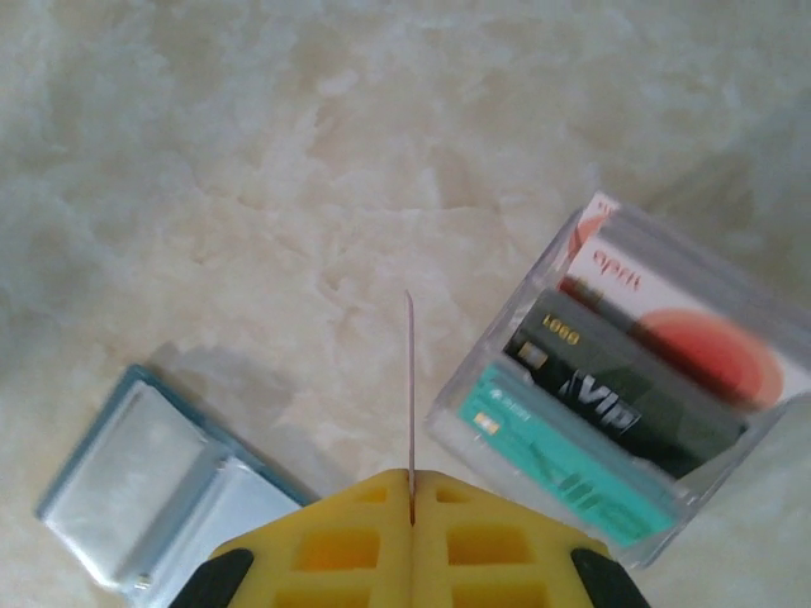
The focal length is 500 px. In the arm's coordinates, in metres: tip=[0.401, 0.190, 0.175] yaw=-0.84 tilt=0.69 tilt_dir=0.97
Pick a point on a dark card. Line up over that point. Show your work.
Dark card: at (608, 386)
Where the gripper would land: (469, 449)
Error right in the image ≈ 0.058 m
Error up in the image ≈ 0.027 m
Image right, in the arm's axes = (cos(yaw), sin(yaw)) = (cos(-0.84), sin(-0.84)) = (0.667, -0.745)
Image up, in the arm's axes = (-sin(yaw), cos(yaw)) = (0.745, 0.667)
Move = error right × image right + error up × image up = 0.058 × (0.667, -0.745) + 0.027 × (0.745, 0.667) = (0.059, -0.025) m
New position = tip + move = (0.401, 0.190) + (0.059, -0.025) = (0.460, 0.165) m
Distance to move = √(0.059² + (-0.025)²) = 0.064 m
Lined up before the move (within 0.02 m)? 0.064 ≥ 0.02, so no
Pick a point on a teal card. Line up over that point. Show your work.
Teal card: at (558, 462)
Where the gripper would land: (469, 449)
Error right in the image ≈ 0.038 m
Error up in the image ≈ -0.002 m
Image right, in the arm's axes = (cos(yaw), sin(yaw)) = (cos(-0.84), sin(-0.84)) = (0.667, -0.745)
Image up, in the arm's axes = (-sin(yaw), cos(yaw)) = (0.745, 0.667)
Move = error right × image right + error up × image up = 0.038 × (0.667, -0.745) + (-0.002) × (0.745, 0.667) = (0.024, -0.030) m
New position = tip + move = (0.401, 0.190) + (0.024, -0.030) = (0.425, 0.160) m
Distance to move = √(0.024² + (-0.030)²) = 0.038 m
Lined up before the move (within 0.02 m)? 0.038 ≥ 0.02, so no
